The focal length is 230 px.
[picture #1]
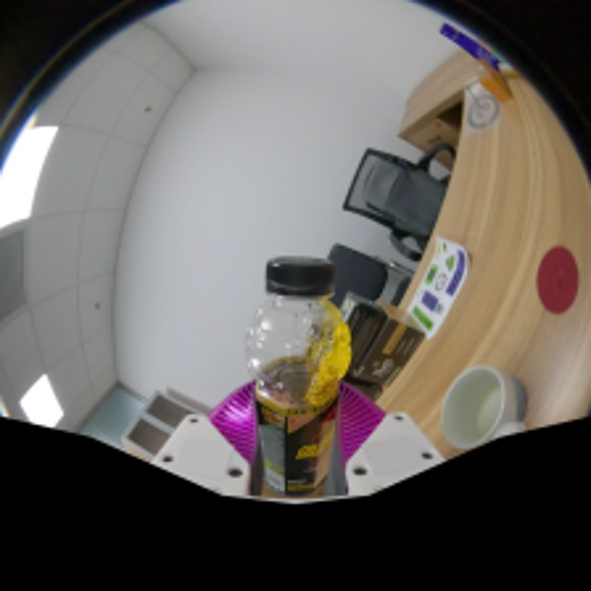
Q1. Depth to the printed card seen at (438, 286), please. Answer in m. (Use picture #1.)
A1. 0.41

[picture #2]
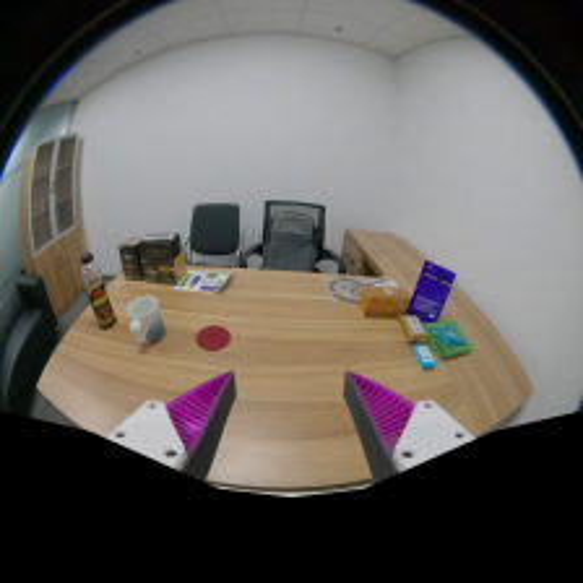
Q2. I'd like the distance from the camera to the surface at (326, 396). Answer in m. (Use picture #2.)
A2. 0.43

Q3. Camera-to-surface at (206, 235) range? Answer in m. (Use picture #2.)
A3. 1.59

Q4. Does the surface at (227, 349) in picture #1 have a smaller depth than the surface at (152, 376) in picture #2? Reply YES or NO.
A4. NO

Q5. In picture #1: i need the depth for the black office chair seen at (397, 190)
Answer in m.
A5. 0.96

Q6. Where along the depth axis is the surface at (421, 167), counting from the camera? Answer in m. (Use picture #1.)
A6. 0.97

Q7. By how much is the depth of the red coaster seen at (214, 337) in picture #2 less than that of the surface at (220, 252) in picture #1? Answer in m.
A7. 1.08

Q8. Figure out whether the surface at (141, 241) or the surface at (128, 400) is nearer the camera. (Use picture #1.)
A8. surface at (141, 241)

